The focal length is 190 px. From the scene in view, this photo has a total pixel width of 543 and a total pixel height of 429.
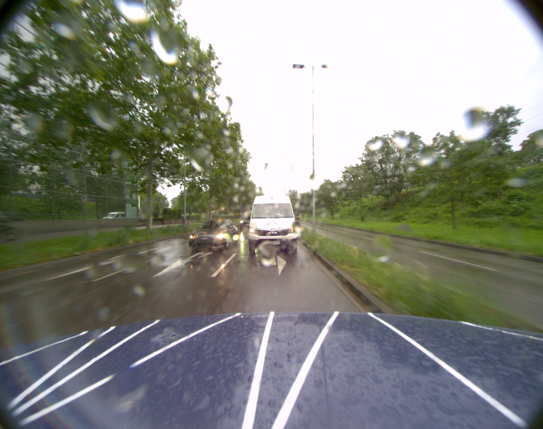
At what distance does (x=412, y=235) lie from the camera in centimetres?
1382

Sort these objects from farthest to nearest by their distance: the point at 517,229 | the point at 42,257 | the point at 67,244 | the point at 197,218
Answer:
the point at 197,218 > the point at 517,229 > the point at 67,244 > the point at 42,257

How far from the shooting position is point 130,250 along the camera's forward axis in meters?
10.1

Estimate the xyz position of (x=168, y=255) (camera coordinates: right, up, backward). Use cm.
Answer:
(-460, -170, -847)

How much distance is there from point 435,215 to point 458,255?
13.6 meters

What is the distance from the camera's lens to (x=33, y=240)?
11839mm

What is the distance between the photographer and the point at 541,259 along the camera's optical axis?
6864 millimetres

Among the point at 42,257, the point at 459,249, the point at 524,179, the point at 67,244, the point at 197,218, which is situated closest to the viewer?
the point at 42,257

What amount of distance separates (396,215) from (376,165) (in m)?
10.2

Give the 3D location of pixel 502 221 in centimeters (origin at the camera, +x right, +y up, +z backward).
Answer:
(1746, -37, -1451)

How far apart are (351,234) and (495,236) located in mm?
8529

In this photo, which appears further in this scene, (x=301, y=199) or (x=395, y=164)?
(x=301, y=199)

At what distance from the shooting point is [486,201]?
18.7 metres

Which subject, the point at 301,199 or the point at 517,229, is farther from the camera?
the point at 301,199

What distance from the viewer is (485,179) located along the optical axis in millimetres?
11966

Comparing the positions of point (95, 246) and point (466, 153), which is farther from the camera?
point (466, 153)

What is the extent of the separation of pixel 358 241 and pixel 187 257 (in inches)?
399

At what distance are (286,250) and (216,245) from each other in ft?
10.2

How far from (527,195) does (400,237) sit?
1188 cm

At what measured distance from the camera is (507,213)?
14843 mm

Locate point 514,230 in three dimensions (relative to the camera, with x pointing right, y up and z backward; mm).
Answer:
(15668, -925, -12342)

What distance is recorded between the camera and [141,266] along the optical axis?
666cm

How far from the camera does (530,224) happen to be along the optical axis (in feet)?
40.7
